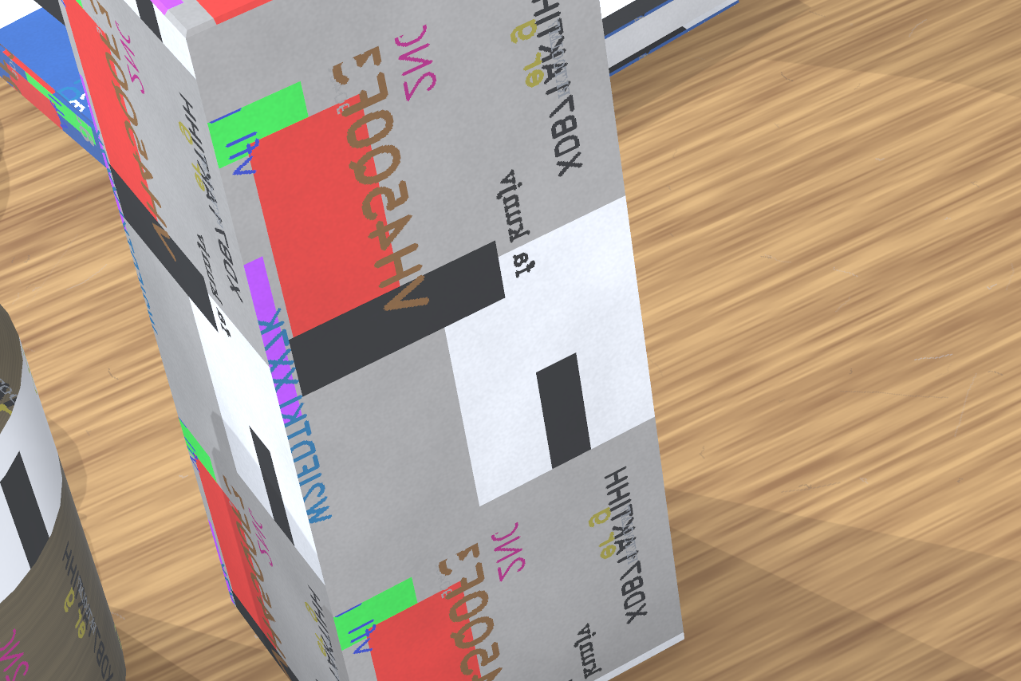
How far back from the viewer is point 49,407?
0.676 meters

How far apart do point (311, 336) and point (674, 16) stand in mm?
280

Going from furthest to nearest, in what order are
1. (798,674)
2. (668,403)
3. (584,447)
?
(668,403) → (798,674) → (584,447)

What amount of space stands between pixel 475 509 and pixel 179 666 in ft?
0.333

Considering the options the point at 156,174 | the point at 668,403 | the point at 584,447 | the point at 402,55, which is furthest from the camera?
the point at 668,403

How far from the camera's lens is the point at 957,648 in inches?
23.02

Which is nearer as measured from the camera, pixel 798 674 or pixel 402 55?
pixel 402 55

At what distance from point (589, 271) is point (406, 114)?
0.059m

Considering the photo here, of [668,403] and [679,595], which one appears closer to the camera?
[679,595]

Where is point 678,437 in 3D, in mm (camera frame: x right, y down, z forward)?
(38, 22, 641)

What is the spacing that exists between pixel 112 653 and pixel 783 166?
0.218 meters

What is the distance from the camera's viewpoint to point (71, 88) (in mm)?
747

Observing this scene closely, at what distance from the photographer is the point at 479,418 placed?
527 millimetres

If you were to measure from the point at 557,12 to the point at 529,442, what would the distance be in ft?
0.305

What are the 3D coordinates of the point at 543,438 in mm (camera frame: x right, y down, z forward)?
(6, 18, 539)

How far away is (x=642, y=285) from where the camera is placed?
68.0cm

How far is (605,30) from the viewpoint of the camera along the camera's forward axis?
0.736 meters

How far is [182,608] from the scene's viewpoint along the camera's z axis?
62.2 centimetres

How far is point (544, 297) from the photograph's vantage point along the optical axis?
0.518 m

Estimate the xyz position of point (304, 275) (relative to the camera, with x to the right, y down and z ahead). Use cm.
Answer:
(-3.5, -1.1, 48.5)

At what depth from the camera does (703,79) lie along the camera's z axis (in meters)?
0.737

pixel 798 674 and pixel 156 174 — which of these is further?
pixel 798 674

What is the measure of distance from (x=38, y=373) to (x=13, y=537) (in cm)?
15.1
